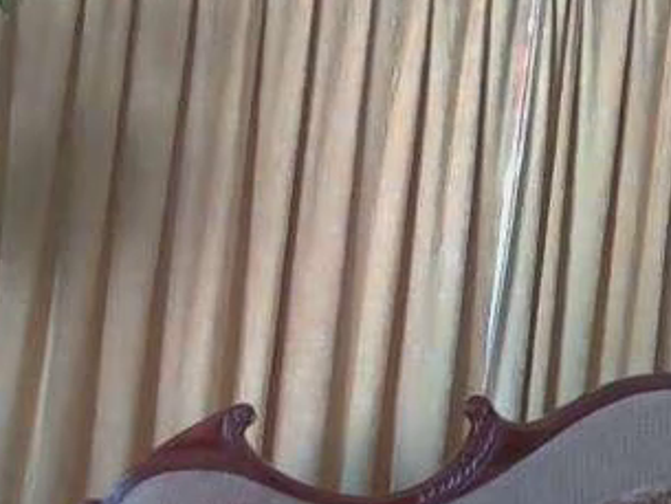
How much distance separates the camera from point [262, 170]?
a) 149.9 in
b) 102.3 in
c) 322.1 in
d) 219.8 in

b

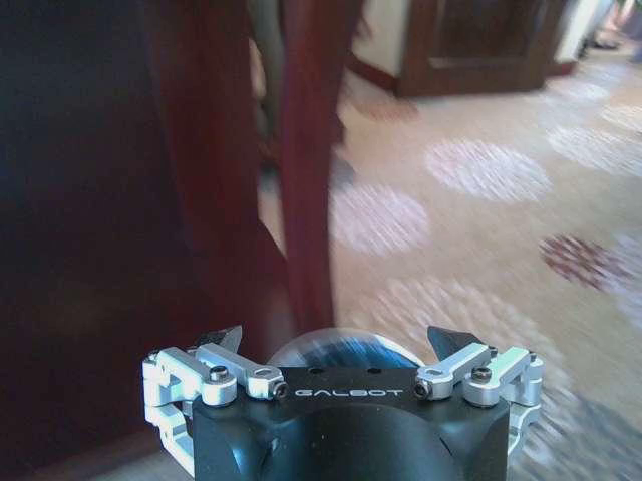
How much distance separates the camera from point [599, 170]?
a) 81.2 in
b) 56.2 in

b

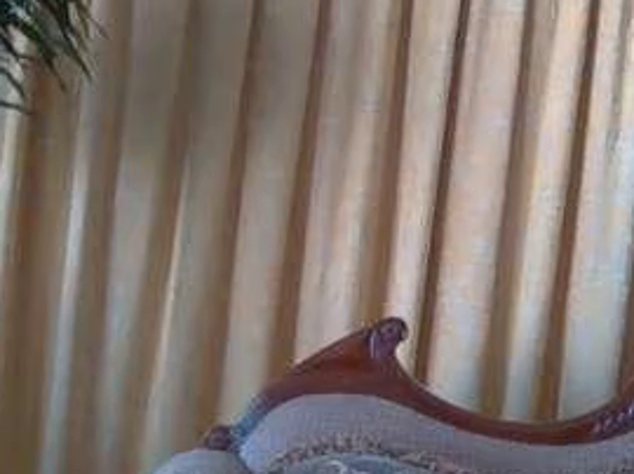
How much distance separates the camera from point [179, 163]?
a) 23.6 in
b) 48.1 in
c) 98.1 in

c

